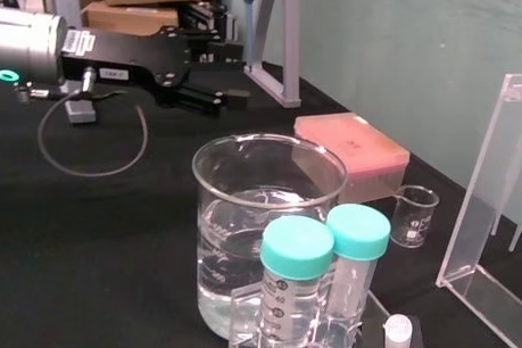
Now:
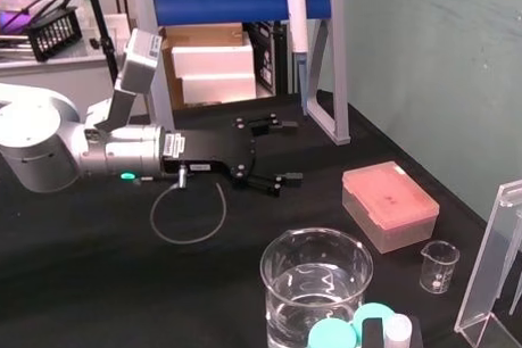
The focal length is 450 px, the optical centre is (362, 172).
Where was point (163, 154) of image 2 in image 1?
[61, 49]
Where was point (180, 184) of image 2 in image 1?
[84, 90]
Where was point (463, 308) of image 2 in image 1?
[448, 257]
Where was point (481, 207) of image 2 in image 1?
hidden
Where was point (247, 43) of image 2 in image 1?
hidden
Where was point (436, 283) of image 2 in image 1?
[411, 234]
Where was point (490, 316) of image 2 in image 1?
[477, 270]
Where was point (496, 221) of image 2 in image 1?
[498, 126]
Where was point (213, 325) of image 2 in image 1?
[121, 277]
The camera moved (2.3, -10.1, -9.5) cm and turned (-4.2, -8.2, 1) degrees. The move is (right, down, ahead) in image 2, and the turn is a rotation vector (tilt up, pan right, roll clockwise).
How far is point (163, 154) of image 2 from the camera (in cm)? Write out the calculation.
In image 1: (61, 49)
Lens distortion: small
Corrected for the turn = (61, 49) rotated by (4.2, 8.2, -1) degrees = (139, 29)
Parallax in y = 29 − 154 = -125 px
Pixels from centre = 29 − 172 = -143 px
Depth = (focal length × move down − pixels from centre × move ahead) ÷ parallax = (450 × (-10.1) − (-143) × (-9.5)) ÷ (-125) = (-4545 − 1358.5) ÷ (-125) = -5903.5 ÷ (-125) = 47.2 cm
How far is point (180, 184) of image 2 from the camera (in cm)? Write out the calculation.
In image 1: (84, 90)
Lens distortion: small
Corrected for the turn = (84, 90) rotated by (4.2, 8.2, -1) degrees = (161, 67)
Parallax in y = 67 − 184 = -117 px
Pixels from centre = 67 − 172 = -105 px
Depth = (focal length × move down − pixels from centre × move ahead) ÷ parallax = (450 × (-10.1) − (-105) × (-9.5)) ÷ (-117) = (-4545 − 997.5) ÷ (-117) = -5542.5 ÷ (-117) = 47.4 cm
